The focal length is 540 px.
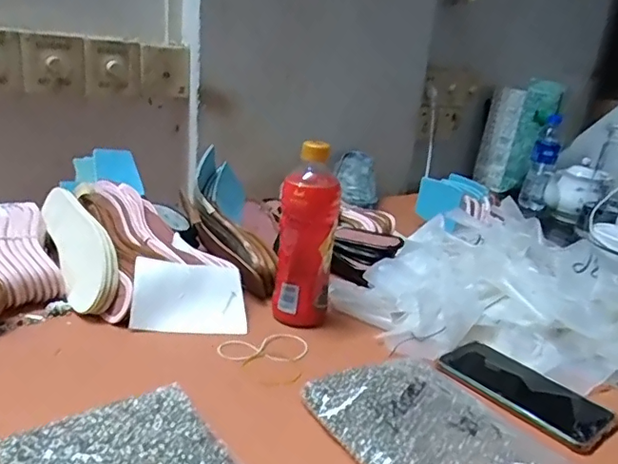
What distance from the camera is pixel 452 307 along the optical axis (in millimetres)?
610

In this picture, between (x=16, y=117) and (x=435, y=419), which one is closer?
(x=435, y=419)

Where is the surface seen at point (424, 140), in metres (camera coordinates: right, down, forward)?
(0.265, -0.211, 1.235)

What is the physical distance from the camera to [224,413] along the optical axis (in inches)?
18.71

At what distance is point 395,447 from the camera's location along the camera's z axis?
433 millimetres

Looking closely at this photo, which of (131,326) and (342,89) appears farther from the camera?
(342,89)

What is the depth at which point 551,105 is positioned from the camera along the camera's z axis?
1182 millimetres

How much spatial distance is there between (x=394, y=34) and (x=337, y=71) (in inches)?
5.81

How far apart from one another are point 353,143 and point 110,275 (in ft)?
2.726

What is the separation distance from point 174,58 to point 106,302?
452 millimetres

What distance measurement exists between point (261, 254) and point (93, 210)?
0.731ft

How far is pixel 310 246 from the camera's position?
586mm

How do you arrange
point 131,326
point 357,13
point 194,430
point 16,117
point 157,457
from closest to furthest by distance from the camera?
point 157,457
point 194,430
point 131,326
point 16,117
point 357,13

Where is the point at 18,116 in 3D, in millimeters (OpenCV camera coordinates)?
(-425, -169, 787)

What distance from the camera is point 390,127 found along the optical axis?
1.241 meters

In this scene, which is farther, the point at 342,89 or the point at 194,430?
the point at 342,89

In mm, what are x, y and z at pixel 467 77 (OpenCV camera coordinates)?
(351, -343, 1192)

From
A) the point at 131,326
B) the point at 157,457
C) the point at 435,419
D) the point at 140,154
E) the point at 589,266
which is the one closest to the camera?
the point at 157,457

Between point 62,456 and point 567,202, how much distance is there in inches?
42.67

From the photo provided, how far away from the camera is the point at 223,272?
2.058ft

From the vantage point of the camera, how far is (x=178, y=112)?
936mm

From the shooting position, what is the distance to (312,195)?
0.561m

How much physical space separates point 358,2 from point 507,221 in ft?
2.080
